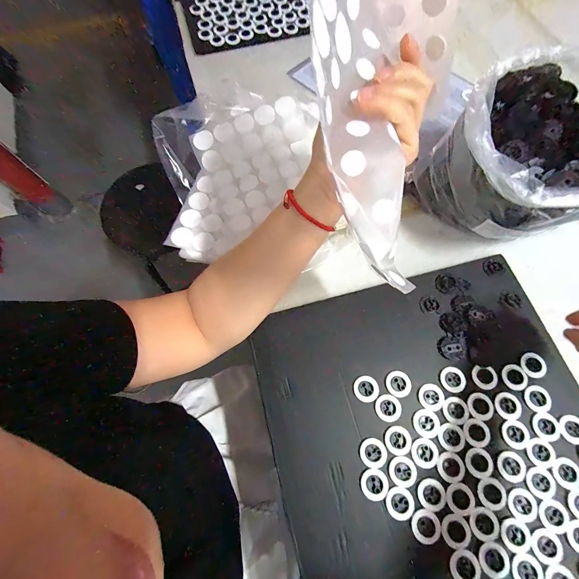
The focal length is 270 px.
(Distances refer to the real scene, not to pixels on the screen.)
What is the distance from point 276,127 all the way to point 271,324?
0.282 meters

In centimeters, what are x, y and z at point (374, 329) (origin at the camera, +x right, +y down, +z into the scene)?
(10.9, 5.2, 34.5)

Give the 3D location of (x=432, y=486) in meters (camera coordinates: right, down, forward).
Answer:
(0.151, 0.207, 0.285)

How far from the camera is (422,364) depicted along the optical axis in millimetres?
328

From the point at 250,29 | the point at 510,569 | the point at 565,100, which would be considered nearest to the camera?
the point at 510,569

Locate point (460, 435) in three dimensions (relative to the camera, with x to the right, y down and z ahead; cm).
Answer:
(18.9, 16.1, 29.9)

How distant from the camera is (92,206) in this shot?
1.040 ft

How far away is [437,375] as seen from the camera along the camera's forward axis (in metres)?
0.321

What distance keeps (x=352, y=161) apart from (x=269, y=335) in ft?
0.754

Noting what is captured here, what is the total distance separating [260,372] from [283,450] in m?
0.093

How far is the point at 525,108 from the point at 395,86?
246 millimetres

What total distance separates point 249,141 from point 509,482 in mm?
522

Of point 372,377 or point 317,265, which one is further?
point 317,265

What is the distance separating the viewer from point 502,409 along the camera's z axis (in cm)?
30.7

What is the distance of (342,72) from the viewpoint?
210mm

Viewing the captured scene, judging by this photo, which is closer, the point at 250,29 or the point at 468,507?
the point at 468,507

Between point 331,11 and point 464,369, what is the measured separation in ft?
1.195

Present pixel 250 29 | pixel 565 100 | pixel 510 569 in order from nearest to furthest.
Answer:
pixel 510 569 → pixel 565 100 → pixel 250 29

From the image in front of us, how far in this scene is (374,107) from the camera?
200 mm

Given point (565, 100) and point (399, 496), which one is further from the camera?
point (565, 100)

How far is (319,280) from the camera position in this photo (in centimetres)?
36.8

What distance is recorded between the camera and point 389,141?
208 millimetres

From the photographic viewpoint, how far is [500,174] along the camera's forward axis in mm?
276
